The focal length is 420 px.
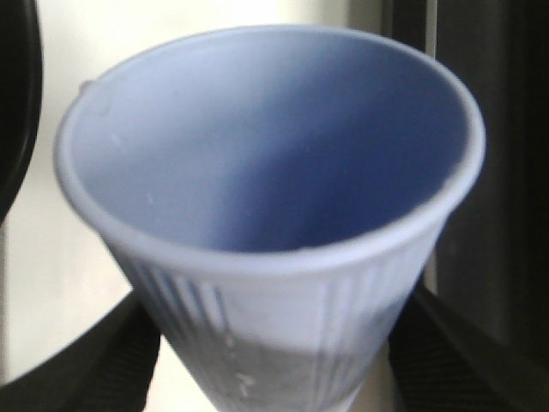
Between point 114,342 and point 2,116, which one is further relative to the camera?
point 2,116

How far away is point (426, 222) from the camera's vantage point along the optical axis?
66mm

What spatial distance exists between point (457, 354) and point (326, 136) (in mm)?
78

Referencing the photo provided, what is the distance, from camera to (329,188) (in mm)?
143

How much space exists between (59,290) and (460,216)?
12.18 inches

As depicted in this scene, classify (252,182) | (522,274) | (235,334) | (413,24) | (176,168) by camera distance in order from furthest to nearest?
(522,274) > (413,24) > (252,182) > (176,168) > (235,334)

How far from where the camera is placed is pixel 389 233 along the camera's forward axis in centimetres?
6.4

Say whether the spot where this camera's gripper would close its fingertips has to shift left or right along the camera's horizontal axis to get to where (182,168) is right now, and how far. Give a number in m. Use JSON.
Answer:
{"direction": "left", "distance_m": 0.028}

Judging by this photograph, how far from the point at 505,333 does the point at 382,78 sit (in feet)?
0.915

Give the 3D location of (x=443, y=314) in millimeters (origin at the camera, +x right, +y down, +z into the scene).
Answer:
(35, 25, 89)

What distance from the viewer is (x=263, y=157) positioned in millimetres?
140

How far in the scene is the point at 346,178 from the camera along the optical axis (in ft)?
0.447

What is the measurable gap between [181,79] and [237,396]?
0.269 ft

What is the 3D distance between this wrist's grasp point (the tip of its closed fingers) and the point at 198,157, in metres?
0.051

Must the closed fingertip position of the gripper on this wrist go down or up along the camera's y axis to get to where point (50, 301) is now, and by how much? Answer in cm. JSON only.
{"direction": "down", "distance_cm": 5.0}

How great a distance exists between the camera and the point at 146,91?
10.5 centimetres

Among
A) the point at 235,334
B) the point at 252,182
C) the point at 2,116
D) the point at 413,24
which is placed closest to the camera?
the point at 235,334

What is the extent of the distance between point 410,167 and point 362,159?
0.081 feet

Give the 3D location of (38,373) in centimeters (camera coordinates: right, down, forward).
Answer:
(-4.2, 3.1, 7.4)

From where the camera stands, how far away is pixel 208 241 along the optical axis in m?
0.134

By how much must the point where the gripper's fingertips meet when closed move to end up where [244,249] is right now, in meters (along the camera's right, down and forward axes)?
(-0.013, -0.013, 0.033)

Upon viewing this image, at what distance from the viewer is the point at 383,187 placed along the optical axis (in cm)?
12.0

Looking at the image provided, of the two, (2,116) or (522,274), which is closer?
(2,116)

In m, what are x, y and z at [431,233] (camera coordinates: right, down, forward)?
(0.027, 0.006, 0.073)

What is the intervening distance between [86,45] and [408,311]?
0.343 meters

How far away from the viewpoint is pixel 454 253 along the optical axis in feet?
0.995

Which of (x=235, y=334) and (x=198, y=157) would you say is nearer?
(x=235, y=334)
